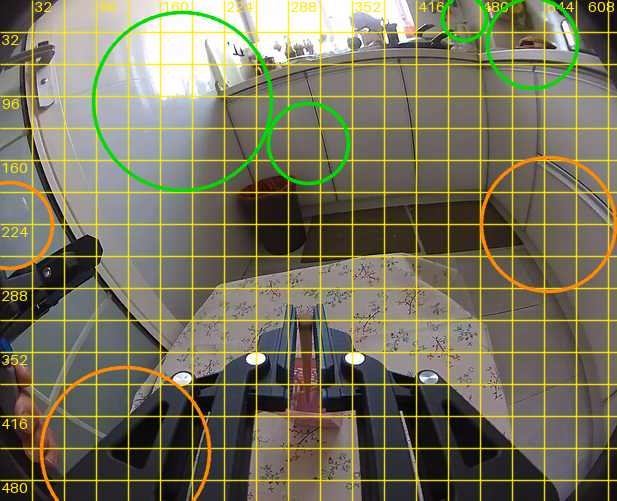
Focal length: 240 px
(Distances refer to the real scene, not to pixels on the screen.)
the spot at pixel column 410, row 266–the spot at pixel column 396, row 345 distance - 0.186 m
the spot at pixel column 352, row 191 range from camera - 1.122 m
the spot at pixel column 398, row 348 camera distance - 0.332 m
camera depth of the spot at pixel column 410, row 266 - 0.460 m
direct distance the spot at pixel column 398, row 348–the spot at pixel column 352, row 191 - 0.916 m
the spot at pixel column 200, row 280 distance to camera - 0.761 m
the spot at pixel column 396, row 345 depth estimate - 0.338 m
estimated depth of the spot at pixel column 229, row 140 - 0.971 m
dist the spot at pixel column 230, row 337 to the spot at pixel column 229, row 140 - 0.894 m
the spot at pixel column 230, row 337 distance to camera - 0.438 m
